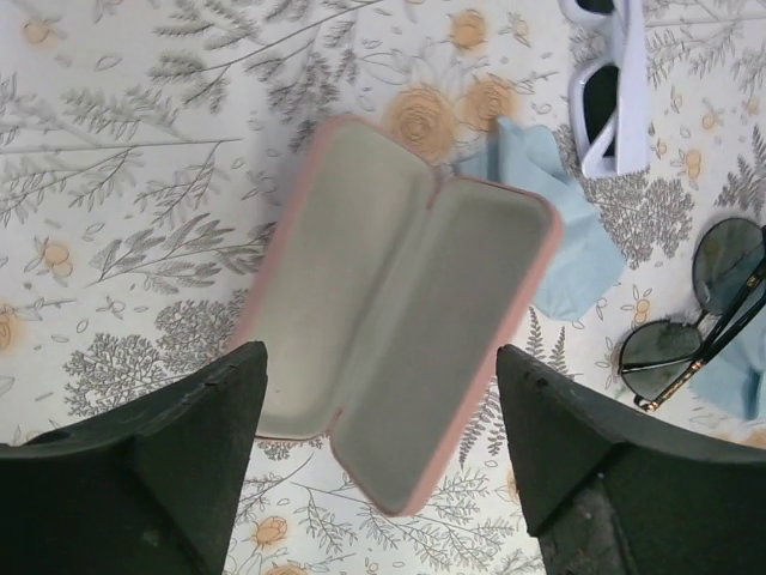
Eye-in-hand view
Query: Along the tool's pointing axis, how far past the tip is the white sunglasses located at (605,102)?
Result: 167 mm.
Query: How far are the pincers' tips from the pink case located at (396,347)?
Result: Something like 83 mm.
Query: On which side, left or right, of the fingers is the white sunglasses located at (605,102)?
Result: right
